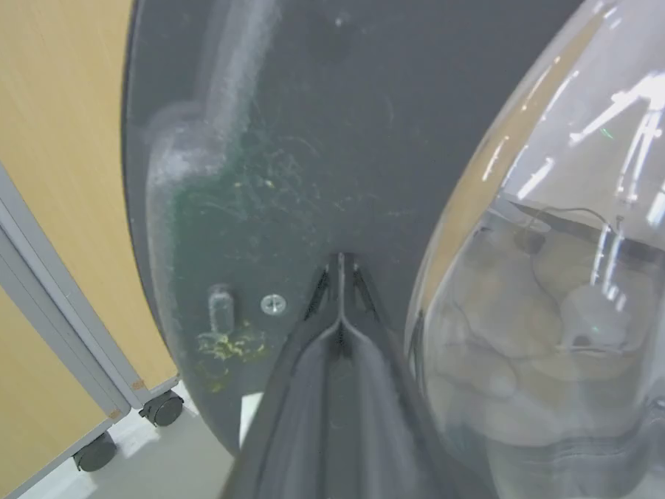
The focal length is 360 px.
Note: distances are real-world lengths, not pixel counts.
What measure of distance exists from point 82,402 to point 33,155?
1.368ft

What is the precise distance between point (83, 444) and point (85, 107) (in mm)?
578

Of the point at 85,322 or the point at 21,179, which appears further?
the point at 85,322

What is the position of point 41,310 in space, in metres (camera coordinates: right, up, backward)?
(-0.431, -0.090, -0.541)

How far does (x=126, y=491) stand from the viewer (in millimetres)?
633

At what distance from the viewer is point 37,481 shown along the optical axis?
2.017 feet

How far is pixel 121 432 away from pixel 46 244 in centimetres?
43.7

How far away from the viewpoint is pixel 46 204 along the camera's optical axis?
503 millimetres

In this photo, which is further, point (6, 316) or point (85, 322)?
point (85, 322)

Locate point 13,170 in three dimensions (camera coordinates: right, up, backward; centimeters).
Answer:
(-41.3, 10.2, -46.7)

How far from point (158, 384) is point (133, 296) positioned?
0.664ft

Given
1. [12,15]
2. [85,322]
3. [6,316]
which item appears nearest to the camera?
[12,15]

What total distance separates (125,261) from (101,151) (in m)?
0.18

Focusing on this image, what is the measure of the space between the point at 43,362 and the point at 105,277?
15.5 cm

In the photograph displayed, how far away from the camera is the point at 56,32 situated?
450 millimetres

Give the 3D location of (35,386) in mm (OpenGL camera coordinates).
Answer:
(-461, -213, -565)

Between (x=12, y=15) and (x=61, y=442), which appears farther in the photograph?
(x=61, y=442)

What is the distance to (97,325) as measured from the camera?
1.981 ft

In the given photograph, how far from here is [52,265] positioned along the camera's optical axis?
1.747 feet

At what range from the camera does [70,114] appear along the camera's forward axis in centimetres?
48.8

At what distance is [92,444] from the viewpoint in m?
0.68

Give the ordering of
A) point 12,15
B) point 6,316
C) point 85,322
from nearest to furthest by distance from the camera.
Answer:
point 12,15 → point 6,316 → point 85,322

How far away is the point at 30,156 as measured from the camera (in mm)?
474
